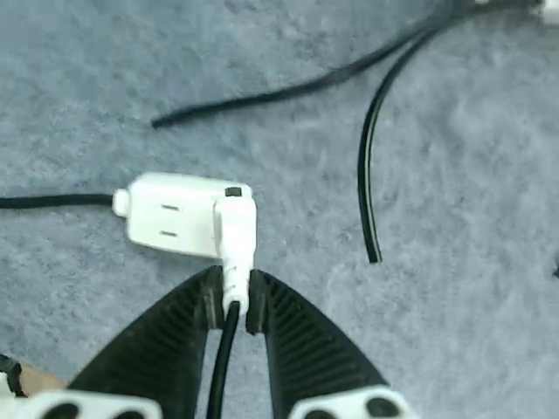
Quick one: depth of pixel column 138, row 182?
About 16.4 cm.

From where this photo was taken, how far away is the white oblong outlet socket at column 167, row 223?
It's 16.6 cm away.

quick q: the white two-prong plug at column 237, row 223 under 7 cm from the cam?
No

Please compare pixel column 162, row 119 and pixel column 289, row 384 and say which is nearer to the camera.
Pixel column 289, row 384 is the nearer one.

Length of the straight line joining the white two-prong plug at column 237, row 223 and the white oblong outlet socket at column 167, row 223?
That's roughly 4.7 cm.

